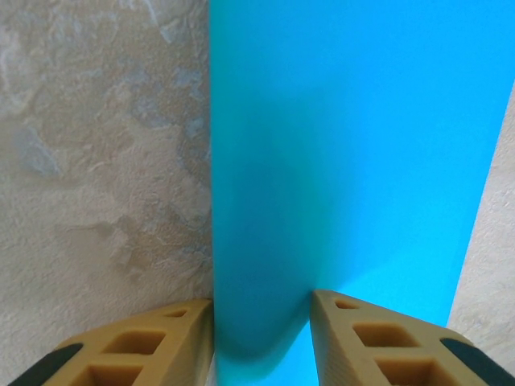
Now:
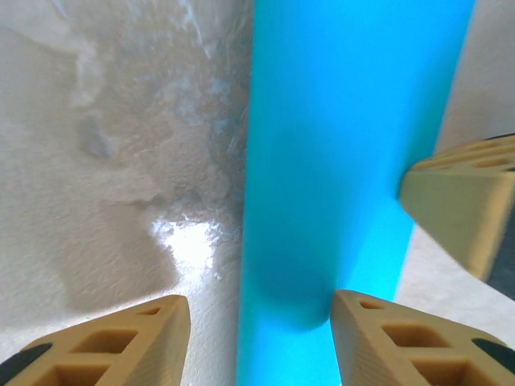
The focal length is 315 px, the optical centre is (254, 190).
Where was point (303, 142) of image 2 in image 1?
[302, 142]
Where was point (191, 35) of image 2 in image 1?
[141, 15]
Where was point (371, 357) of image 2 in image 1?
on the gripper
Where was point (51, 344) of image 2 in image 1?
on the gripper
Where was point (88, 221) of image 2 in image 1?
[43, 250]
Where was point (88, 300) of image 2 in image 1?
[56, 339]
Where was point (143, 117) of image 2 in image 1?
[93, 123]
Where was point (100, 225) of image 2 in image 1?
[58, 254]
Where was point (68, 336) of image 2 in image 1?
on the gripper
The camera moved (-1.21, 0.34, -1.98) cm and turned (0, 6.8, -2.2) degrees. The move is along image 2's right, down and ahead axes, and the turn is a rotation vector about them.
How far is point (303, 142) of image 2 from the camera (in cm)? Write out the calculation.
Match in image 1: (302, 142)
Lens distortion: small
Without the rotation = (302, 142) rotated by (0, -6.8, 2.2) degrees = (266, 144)
Shift in x = 266 - 303 = -37 px
Pixels from centre = 266 - 254 = 12 px
Depth = (focal length * move right - pixels from centre * move ahead) / shift = (315 * (-1.21) - 12 * (-1.98)) / (-37) = (-381.15 - (-23.76)) / (-37) = -357.39 / (-37) = 9.7 cm
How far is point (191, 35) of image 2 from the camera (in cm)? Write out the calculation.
Match in image 1: (141, 15)
Lens distortion: small
Without the rotation = (141, 15) rotated by (0, -6.8, 2.2) degrees = (104, 1)
Shift in x = 104 - 191 = -87 px
Pixels from centre = 104 - 254 = -150 px
Depth = (focal length * move right - pixels from centre * move ahead) / shift = (315 * (-1.21) - (-150) * (-1.98)) / (-87) = (-381.15 - 297) / (-87) = -678.15 / (-87) = 7.8 cm
